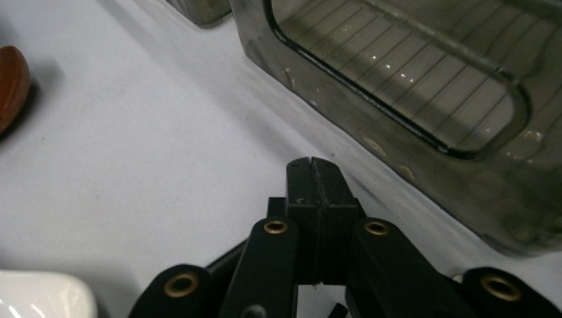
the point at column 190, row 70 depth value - 15.2 cm
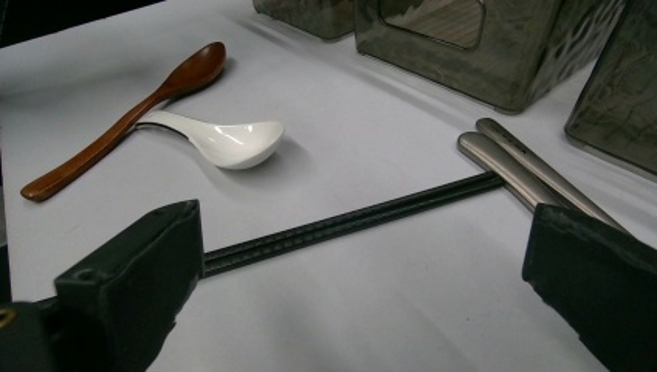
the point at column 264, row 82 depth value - 27.4 cm
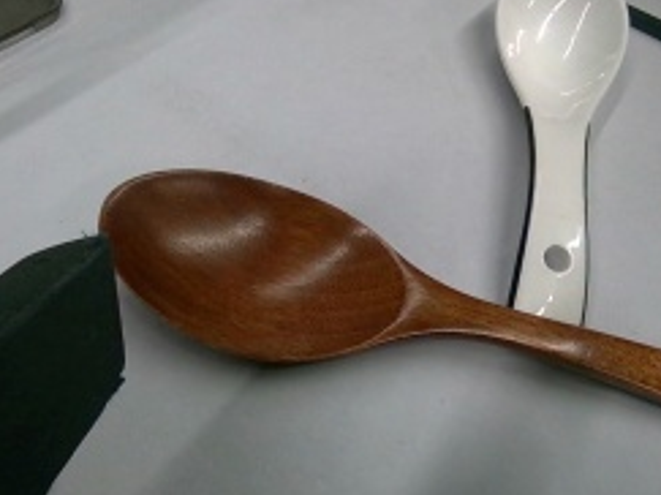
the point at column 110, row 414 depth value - 12.1 cm
